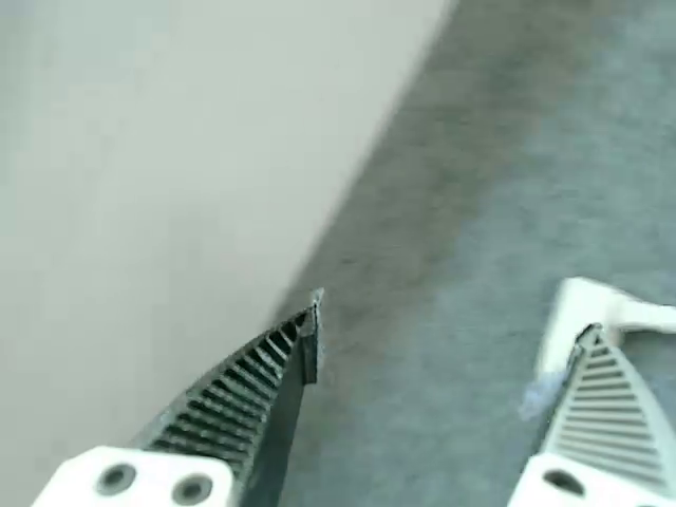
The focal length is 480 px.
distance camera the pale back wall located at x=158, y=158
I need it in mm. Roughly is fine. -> 257 mm.
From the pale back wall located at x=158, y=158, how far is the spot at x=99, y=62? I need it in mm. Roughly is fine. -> 55 mm.
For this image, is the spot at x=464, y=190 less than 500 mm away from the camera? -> Yes.
